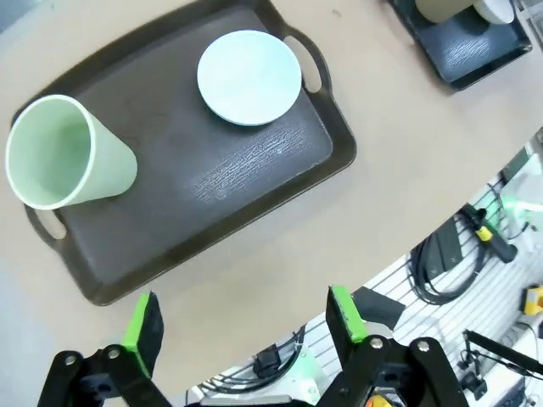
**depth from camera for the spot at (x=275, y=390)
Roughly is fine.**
48 centimetres

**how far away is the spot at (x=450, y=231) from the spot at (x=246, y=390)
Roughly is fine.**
52 centimetres

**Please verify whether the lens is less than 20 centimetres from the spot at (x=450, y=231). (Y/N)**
N

